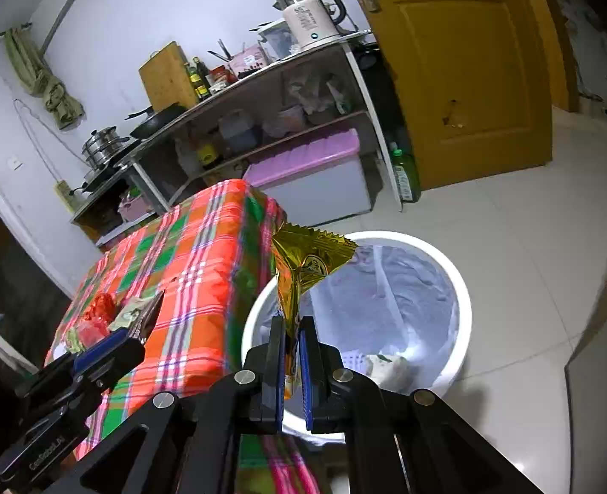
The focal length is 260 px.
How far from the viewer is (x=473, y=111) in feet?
2.64

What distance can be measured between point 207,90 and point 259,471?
143.6 cm

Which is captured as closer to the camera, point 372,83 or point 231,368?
point 231,368

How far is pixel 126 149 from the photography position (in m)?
1.12

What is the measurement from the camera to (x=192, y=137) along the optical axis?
3.906 ft

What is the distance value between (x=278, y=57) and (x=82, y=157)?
58.94 inches

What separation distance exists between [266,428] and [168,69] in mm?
1533

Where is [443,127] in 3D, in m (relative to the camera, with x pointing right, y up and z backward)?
(0.575, 0.491, -0.878)

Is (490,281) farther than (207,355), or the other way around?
(490,281)

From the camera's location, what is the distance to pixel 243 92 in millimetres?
1141

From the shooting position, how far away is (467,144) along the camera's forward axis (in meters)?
0.90

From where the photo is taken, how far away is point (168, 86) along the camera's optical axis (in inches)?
41.90

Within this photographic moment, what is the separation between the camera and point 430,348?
0.34m

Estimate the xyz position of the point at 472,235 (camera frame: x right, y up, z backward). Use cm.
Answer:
(62.0, 4.8, -81.7)

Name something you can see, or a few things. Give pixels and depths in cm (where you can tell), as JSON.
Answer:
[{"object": "bin", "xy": [459, 314], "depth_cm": 20.0}, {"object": "pale tiled floor", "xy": [525, 229]}, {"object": "gold snack wrapper", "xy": [304, 263], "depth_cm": 11.1}]

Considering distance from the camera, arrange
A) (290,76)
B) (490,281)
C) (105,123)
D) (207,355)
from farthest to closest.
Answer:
(105,123) → (290,76) → (490,281) → (207,355)

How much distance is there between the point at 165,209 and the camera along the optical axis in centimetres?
113.7

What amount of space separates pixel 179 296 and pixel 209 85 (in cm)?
121.4
